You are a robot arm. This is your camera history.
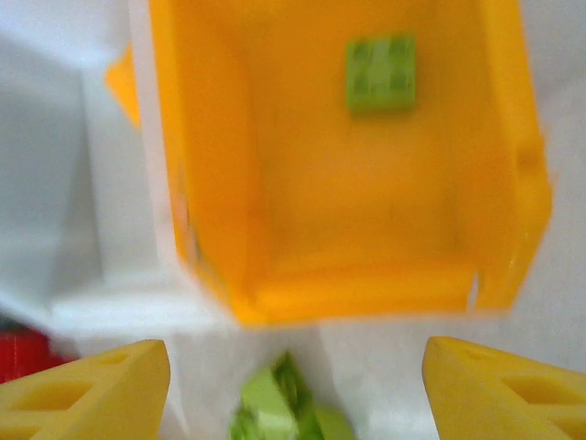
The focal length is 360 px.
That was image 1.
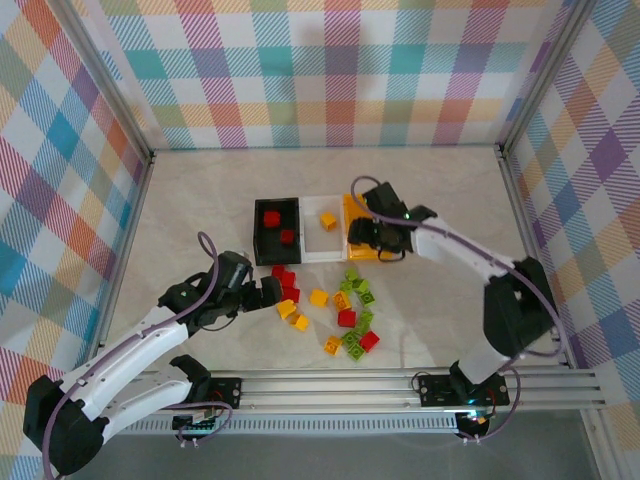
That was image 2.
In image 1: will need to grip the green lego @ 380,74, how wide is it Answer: 0.031 m
